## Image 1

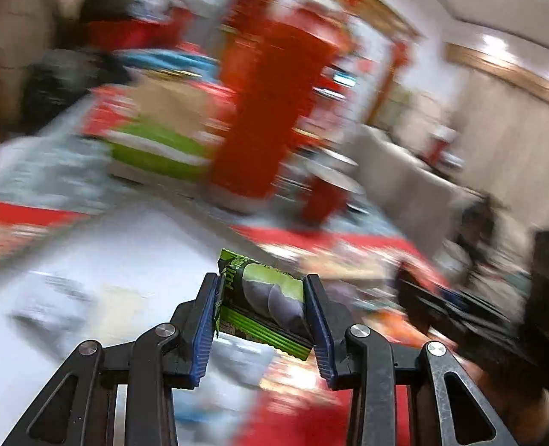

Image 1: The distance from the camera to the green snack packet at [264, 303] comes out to 11cm.
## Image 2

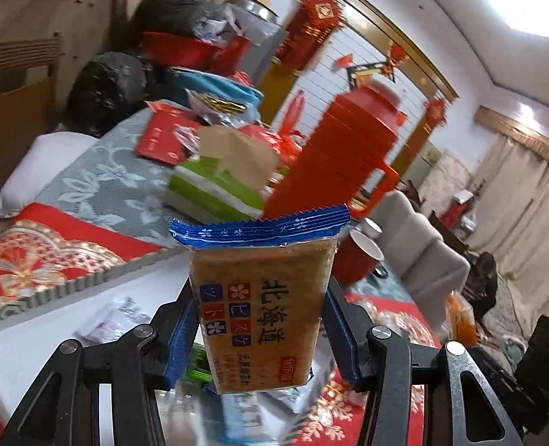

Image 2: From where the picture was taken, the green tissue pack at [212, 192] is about 39cm away.
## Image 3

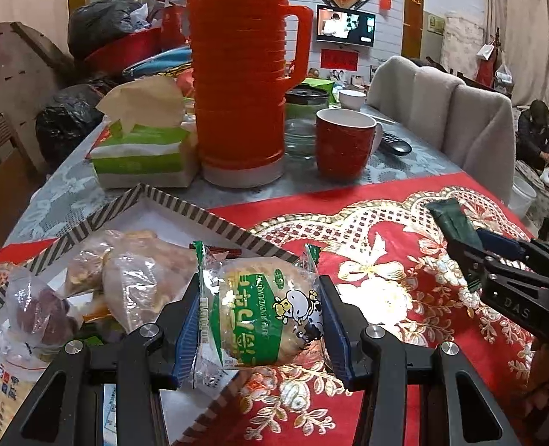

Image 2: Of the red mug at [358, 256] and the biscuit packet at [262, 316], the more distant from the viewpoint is the red mug.
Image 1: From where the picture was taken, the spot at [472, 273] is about 199cm away.
